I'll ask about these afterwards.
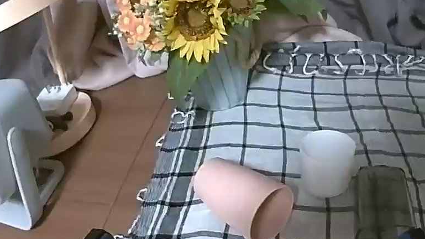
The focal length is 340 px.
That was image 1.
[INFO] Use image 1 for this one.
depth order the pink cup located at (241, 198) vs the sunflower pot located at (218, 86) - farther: The sunflower pot.
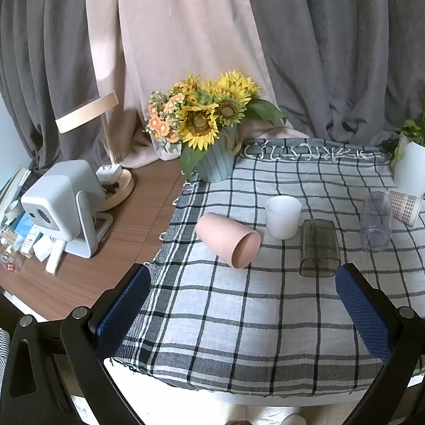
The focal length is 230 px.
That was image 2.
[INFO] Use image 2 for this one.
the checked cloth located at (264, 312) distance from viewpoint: 12.7 inches.
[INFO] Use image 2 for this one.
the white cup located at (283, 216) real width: 2.5 inches.
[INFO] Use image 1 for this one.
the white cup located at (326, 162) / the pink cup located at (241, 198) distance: 4.2 inches.
